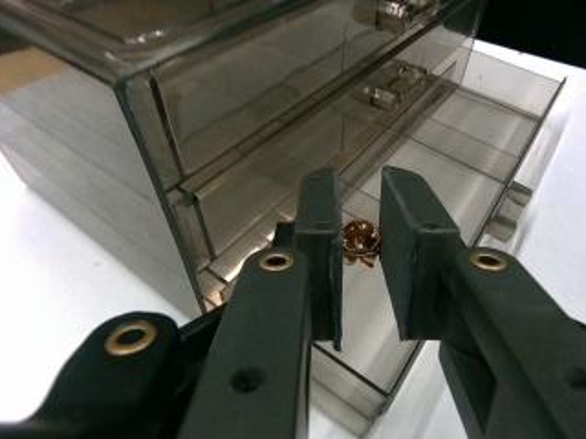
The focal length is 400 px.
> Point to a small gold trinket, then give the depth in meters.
(359, 240), 0.104 metres
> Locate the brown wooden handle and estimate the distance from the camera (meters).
I can't answer that: there isn't a brown wooden handle in the photo.
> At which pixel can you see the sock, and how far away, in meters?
I don't see any sock in this image.
